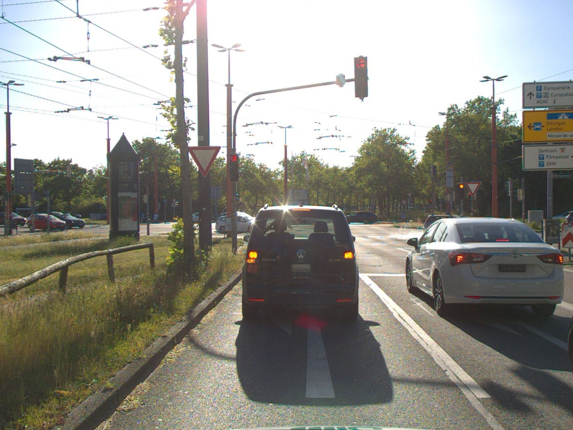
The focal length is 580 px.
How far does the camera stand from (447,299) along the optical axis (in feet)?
28.3

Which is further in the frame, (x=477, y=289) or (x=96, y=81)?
(x=96, y=81)

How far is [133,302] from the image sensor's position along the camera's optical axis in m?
8.23

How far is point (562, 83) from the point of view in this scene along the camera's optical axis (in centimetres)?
2185

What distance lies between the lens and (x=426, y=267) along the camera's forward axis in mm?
10117

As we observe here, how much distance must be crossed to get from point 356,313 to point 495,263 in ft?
6.79

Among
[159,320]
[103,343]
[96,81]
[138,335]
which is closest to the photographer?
[103,343]

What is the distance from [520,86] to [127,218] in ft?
64.5

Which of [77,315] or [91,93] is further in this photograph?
[91,93]

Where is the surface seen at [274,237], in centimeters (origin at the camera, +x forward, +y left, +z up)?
(967, 19, -36)

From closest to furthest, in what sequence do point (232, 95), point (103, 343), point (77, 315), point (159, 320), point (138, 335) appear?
point (103, 343), point (138, 335), point (77, 315), point (159, 320), point (232, 95)

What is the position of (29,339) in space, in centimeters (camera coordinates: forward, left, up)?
(528, 231, -107)

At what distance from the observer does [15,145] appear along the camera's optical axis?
51301mm

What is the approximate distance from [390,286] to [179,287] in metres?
4.59

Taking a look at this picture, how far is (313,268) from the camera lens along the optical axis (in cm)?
801

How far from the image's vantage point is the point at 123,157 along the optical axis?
2990 centimetres

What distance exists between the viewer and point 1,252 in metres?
19.9

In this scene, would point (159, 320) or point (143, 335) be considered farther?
point (159, 320)

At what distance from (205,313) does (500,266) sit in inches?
167

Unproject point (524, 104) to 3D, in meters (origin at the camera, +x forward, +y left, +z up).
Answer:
(22.14, -9.26, 4.08)

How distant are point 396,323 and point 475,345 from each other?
1.51 m

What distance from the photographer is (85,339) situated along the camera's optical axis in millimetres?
6239

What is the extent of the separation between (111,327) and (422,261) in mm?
5807
